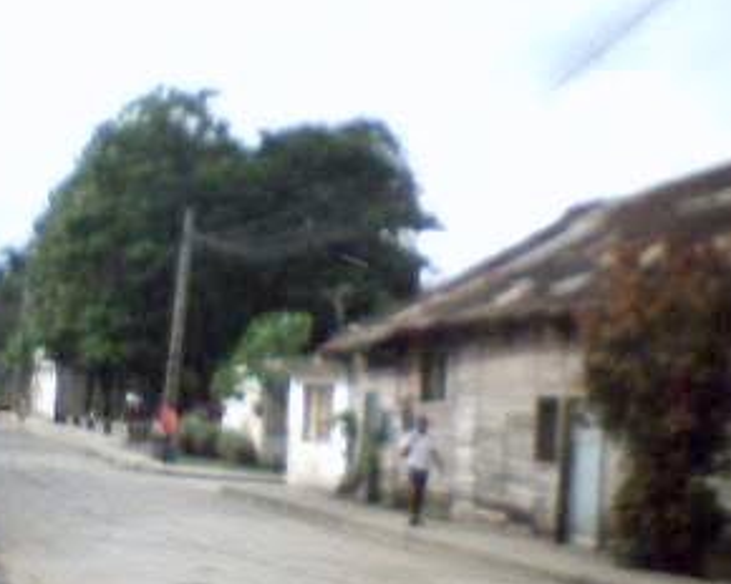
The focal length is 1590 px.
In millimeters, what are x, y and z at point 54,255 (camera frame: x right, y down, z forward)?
(-10386, -1218, 52730)

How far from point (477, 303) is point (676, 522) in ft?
28.6

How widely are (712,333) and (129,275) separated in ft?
116

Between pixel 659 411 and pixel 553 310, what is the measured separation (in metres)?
4.29

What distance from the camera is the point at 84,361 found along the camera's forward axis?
53.1 meters

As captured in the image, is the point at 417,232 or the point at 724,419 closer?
the point at 724,419

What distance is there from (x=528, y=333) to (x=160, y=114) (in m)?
30.2

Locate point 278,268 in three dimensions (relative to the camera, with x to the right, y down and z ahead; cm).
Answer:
(-283, -78, 5173)

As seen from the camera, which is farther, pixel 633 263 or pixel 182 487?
pixel 182 487

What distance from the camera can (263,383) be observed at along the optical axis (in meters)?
44.0

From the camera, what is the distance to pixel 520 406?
77.4 ft

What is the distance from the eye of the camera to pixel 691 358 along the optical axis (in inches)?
680

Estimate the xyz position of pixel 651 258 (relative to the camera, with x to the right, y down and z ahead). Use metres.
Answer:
(3.22, -0.39, 18.15)

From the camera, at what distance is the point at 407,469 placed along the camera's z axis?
22.9 m

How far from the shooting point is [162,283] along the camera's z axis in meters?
50.9

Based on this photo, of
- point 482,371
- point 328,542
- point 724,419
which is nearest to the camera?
point 724,419

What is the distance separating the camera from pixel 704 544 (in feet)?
58.7

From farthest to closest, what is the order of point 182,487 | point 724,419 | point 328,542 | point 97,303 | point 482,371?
1. point 97,303
2. point 182,487
3. point 482,371
4. point 328,542
5. point 724,419

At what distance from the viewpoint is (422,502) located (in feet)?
81.6

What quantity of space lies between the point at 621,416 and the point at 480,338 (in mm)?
7186

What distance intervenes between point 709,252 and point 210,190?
34349 millimetres

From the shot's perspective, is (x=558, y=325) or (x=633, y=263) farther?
(x=558, y=325)

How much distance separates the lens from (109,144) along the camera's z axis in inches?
2019
